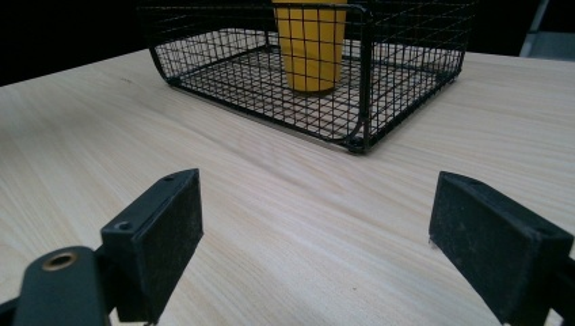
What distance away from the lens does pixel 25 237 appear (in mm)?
192

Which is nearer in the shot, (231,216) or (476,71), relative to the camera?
(231,216)

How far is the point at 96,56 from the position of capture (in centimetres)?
84.6

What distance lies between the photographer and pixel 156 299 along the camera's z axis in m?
0.066

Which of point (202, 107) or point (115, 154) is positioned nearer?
point (115, 154)

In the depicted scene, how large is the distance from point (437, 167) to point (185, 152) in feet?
0.672

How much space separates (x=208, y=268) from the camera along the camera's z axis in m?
0.159

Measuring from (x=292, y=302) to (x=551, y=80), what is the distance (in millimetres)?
367

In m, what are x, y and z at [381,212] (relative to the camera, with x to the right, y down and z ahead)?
(0.058, 0.031, 0.181)

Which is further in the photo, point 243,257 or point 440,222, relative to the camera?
point 243,257

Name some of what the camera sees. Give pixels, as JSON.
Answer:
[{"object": "cup", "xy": [309, 45]}, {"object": "basket", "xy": [360, 82]}]

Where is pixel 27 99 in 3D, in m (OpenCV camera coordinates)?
(-0.376, -0.091, 0.424)

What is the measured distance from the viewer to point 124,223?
0.062m

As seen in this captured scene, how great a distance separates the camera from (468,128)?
0.252 m

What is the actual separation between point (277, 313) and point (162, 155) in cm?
18.0

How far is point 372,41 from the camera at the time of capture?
179 millimetres

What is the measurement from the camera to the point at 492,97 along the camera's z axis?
296 millimetres

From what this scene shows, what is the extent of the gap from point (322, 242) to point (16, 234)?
201 millimetres
